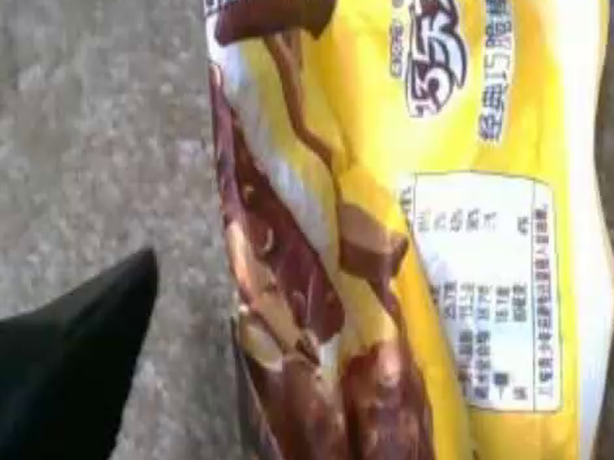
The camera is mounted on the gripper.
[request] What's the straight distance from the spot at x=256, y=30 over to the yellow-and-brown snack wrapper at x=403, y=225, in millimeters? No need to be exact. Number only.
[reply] 36
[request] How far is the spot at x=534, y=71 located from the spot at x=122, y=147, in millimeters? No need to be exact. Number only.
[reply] 92
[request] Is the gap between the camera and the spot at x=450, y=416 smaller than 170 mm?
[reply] Yes
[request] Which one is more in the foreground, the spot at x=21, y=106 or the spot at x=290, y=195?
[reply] spot at x=290, y=195
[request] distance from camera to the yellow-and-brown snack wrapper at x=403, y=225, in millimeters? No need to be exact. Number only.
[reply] 113
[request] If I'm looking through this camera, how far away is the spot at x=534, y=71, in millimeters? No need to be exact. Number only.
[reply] 117
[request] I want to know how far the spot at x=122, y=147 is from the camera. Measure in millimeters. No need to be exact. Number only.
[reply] 152
